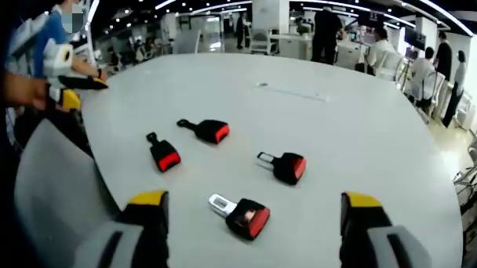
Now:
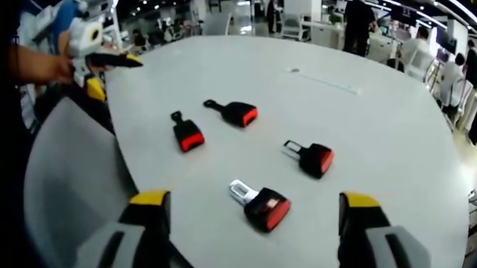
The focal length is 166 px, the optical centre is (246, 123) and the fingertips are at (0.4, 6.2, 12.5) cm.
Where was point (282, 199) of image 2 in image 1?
[261, 207]
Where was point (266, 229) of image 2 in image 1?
[249, 237]
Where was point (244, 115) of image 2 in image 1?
[216, 132]
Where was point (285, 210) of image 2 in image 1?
[266, 218]
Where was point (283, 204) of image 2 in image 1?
[262, 213]
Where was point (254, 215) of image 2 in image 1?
[236, 225]
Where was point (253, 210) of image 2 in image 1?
[235, 220]
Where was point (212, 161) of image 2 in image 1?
[190, 179]
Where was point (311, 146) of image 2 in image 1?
[283, 156]
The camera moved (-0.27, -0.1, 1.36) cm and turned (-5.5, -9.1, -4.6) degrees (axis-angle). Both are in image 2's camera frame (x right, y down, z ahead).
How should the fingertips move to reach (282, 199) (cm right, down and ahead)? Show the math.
Same point in image 1: (261, 207)
Lens distortion: small
With the camera's turn undone = (261, 207) rotated by (5.5, 9.1, 4.6) degrees = (281, 191)
Parallax in y = 191 - 199 = -8 px, too small to triangulate
Estimated depth ≈ 19.0 cm
Right of the camera ≈ 4.6 cm
Down from the camera ≈ 9.6 cm
Offset = (right, down, depth) - fingertips = (4.6, 9.6, 19.0) - (0.4, 6.2, 12.5) = (4.2, 3.4, 6.5) cm
If I closed now, would that point be between the fingertips? no
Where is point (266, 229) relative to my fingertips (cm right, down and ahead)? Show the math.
Same point in image 1: (249, 237)
Lens distortion: too large to triangulate
Estimated depth ≈ 17.4 cm
Right of the camera ≈ 2.5 cm
Down from the camera ≈ 13.1 cm
Offset = (right, down, depth) - fingertips = (2.5, 13.1, 17.4) - (0.4, 6.2, 12.5) = (2.1, 6.9, 4.9) cm
If I closed now, would that point be between the fingertips? no
